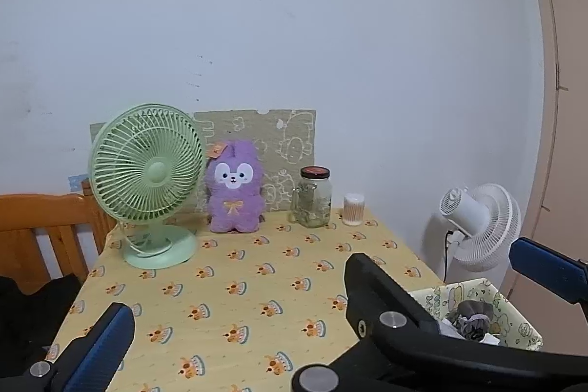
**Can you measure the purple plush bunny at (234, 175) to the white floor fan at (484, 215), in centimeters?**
73.7 cm.

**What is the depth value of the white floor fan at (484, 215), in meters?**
0.707 m.

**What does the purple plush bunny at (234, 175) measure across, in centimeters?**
12.6 cm.

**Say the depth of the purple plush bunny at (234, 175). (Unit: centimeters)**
69.4 cm.

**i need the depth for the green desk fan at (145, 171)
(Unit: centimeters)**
46.0 cm.

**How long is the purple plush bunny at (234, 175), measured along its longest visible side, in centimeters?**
21.9 cm.

